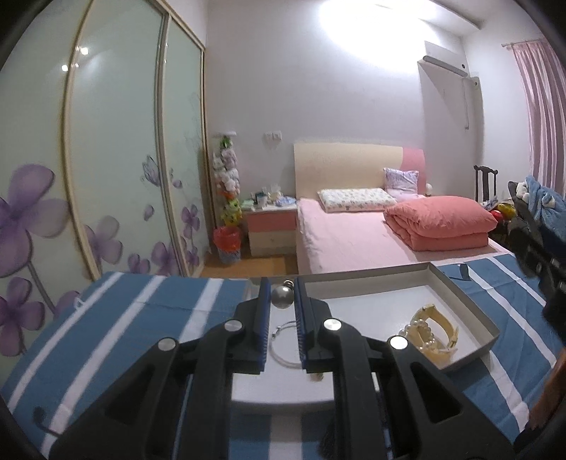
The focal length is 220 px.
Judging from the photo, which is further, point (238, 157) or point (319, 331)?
point (238, 157)

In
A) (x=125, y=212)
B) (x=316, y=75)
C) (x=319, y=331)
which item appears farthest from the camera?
(x=316, y=75)

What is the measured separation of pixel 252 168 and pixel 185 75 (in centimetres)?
114.5

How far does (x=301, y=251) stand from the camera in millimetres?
1454

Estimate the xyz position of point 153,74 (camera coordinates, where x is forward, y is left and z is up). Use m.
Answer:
(0.955, 0.849, 1.026)

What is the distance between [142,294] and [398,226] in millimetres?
1395

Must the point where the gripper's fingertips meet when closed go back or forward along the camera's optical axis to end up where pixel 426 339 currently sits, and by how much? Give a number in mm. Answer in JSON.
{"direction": "forward", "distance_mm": 56}

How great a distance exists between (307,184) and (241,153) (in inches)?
28.68

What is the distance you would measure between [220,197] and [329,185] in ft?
3.54

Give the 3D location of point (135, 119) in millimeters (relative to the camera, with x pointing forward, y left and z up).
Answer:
(901, 832, 631)

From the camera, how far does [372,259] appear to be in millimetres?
1024

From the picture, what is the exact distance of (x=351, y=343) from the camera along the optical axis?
0.214 ft

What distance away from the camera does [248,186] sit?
2.14 m

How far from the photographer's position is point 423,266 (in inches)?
12.94

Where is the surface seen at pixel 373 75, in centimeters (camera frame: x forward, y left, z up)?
(172.2, -96.0, 163.6)

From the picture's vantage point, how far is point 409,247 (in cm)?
109.9

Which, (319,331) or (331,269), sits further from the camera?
(331,269)

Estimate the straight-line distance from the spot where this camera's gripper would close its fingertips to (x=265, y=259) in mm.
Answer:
1854

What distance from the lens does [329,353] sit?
6.7 cm

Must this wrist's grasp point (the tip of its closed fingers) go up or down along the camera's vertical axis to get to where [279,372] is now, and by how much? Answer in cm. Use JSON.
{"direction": "down", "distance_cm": 11.9}

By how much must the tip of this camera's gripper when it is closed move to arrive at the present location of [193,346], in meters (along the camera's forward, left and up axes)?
(-0.064, 0.032, -0.007)

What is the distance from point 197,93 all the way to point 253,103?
57.1cm

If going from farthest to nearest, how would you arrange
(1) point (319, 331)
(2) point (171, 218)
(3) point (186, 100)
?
(3) point (186, 100) → (2) point (171, 218) → (1) point (319, 331)

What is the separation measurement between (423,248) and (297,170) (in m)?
1.36

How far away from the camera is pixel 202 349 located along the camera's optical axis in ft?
0.20

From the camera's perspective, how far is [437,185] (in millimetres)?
2086
